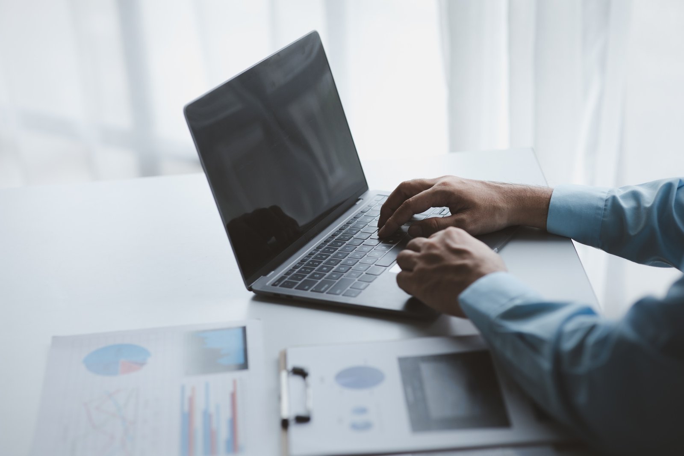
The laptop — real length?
around 340 millimeters
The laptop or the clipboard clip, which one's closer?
It's the clipboard clip.
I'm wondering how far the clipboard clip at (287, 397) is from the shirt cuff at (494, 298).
About 237 millimeters.
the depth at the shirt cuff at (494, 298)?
About 1028 millimeters.
